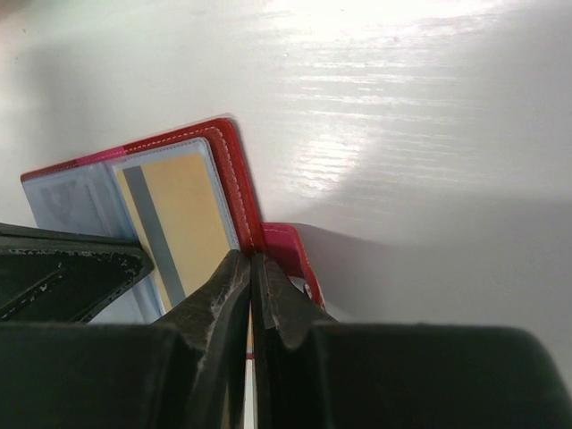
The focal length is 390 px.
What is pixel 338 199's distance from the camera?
0.432 ft

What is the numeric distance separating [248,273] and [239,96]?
0.205ft

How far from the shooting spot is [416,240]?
0.124m

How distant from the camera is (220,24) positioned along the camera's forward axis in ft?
0.422

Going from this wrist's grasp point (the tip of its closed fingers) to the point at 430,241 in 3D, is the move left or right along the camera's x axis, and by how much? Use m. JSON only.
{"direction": "right", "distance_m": 0.058}

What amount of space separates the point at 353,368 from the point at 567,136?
0.096 meters

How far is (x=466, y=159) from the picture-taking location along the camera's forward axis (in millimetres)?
109

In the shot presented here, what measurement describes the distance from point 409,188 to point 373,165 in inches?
0.51

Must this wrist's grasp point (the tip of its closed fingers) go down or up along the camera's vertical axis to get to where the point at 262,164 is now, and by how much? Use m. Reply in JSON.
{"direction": "up", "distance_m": 0.036}

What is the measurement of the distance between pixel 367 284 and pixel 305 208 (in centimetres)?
3.5

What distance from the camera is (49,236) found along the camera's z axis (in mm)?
166

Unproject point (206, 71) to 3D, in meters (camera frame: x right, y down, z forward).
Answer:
(-0.029, -0.052, 0.138)

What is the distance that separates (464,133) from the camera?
10.7 centimetres

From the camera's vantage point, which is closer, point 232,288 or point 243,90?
point 232,288

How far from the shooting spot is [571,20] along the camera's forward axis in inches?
3.53

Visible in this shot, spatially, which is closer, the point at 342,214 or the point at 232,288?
the point at 232,288

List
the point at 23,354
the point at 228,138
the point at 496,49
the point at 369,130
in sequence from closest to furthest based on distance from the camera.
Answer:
1. the point at 23,354
2. the point at 496,49
3. the point at 369,130
4. the point at 228,138

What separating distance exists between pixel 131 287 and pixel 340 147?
0.135 meters

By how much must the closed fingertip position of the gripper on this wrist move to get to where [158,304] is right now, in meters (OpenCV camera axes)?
(-0.051, 0.028, 0.042)

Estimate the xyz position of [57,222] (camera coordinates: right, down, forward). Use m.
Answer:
(-0.129, 0.004, 0.209)

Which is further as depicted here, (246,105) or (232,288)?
(246,105)

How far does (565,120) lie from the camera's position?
0.096 meters

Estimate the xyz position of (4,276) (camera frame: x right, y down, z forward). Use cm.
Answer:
(-11.4, 2.5, 14.6)

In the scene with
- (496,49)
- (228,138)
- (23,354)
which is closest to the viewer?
(23,354)

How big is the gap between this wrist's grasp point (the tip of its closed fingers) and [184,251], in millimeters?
38

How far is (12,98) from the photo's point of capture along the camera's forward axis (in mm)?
201

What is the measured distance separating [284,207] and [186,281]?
6.5cm
